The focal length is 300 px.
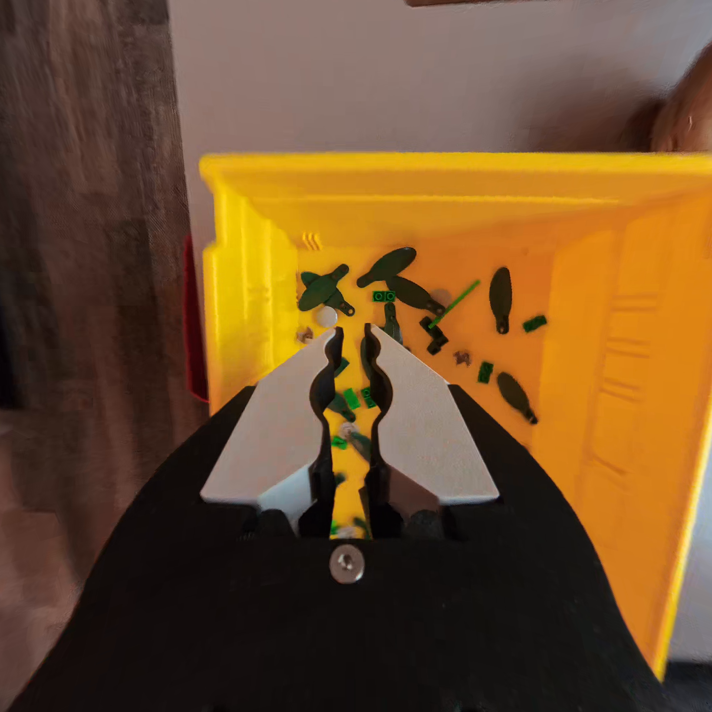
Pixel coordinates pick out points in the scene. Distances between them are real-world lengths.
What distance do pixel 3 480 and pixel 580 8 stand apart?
72.75 inches

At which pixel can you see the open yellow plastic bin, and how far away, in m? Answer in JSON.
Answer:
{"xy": [442, 185], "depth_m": 0.127}

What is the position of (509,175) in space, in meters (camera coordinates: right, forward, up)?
(0.060, 0.118, 0.071)

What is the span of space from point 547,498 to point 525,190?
0.413 feet

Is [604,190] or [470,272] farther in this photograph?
[470,272]

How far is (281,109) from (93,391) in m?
1.22

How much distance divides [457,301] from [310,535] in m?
0.21

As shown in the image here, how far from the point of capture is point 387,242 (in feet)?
0.67

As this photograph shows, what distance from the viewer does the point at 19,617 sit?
4.015 ft

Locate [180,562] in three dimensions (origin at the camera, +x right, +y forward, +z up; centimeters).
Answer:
(-3.2, 5.4, -3.7)

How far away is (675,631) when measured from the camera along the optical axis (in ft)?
0.83

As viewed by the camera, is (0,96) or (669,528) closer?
(669,528)

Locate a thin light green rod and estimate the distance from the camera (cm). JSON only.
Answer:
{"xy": [451, 307], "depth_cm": 21.5}

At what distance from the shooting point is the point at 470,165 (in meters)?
0.11

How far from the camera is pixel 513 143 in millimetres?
202

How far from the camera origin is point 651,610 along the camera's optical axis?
0.482 ft

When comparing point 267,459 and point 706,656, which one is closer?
point 267,459

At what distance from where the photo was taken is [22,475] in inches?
43.35

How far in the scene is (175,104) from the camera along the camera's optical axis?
2.816ft
